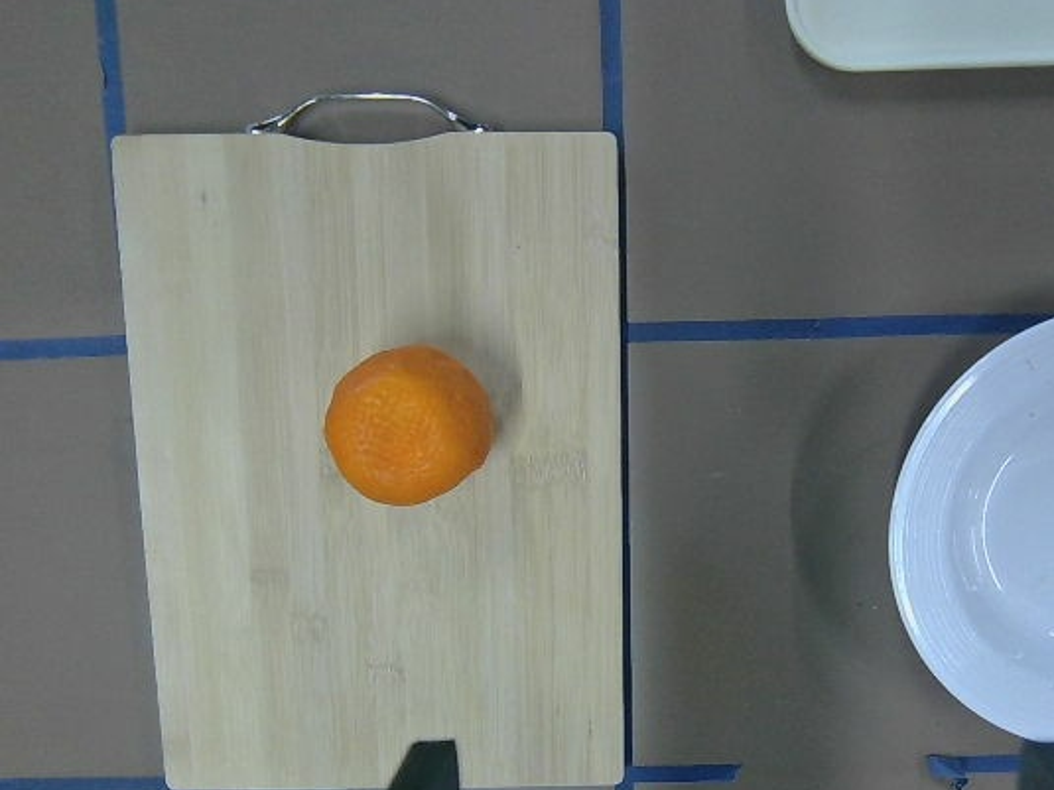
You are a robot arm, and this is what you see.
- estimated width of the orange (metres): 0.072
